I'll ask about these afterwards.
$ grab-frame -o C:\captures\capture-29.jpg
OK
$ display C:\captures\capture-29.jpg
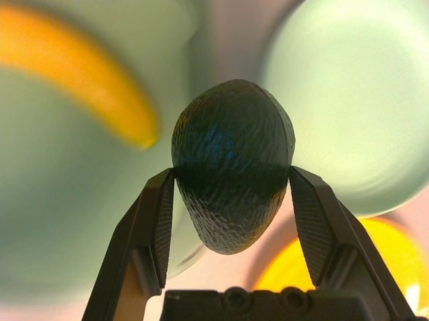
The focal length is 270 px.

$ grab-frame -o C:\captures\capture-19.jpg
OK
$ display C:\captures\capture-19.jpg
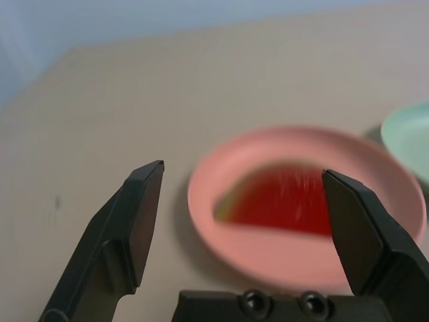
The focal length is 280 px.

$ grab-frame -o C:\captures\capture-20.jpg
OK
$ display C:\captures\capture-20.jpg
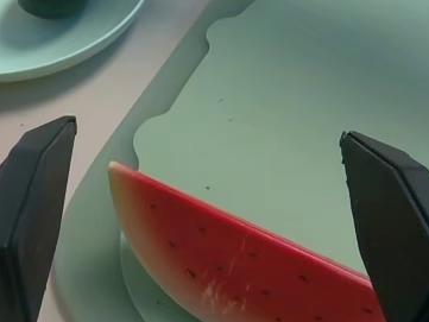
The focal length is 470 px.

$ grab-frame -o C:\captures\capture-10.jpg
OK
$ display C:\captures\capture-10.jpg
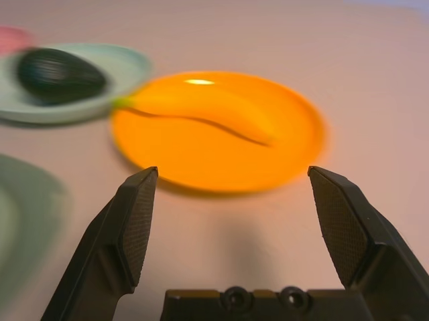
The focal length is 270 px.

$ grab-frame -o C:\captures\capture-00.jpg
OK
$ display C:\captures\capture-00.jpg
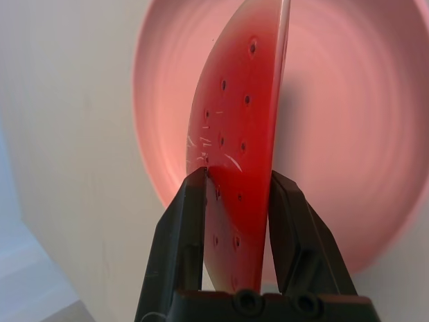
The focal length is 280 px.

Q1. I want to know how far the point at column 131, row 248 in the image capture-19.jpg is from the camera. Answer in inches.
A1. 3.3

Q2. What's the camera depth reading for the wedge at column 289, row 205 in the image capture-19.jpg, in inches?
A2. 9.4

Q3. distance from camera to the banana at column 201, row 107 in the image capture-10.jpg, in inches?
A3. 10.8

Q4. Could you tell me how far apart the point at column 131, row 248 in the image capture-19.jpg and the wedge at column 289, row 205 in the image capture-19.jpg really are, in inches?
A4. 7.0

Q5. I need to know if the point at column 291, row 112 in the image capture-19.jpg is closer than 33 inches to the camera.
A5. yep

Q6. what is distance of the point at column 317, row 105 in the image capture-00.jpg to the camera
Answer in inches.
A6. 5.7

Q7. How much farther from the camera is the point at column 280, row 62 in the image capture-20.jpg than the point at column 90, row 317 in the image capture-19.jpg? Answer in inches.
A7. 9.0

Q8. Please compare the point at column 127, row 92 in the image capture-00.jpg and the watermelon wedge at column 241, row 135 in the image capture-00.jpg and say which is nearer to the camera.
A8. watermelon wedge at column 241, row 135 in the image capture-00.jpg

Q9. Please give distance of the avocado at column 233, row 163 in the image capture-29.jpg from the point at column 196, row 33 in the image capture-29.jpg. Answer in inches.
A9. 5.3

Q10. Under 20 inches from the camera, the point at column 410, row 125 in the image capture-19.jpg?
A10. yep

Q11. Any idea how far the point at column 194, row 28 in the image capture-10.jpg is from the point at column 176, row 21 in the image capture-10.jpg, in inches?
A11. 2.0

